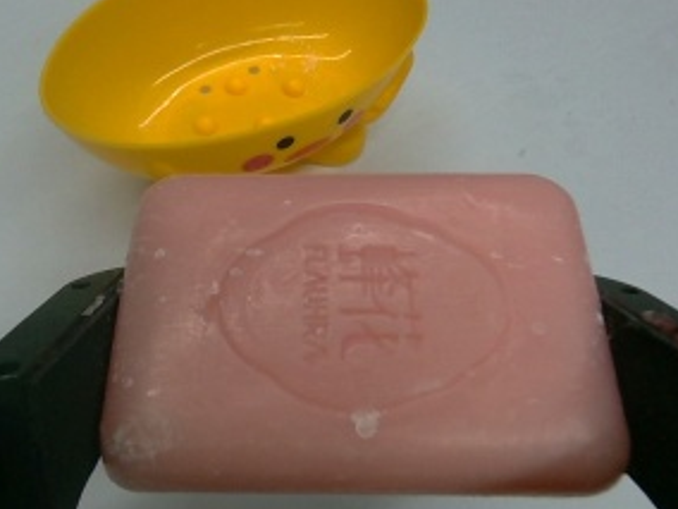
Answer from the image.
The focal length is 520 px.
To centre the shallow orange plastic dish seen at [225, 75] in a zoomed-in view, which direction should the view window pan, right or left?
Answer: Left
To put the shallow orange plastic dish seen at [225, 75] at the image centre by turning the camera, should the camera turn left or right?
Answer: Left
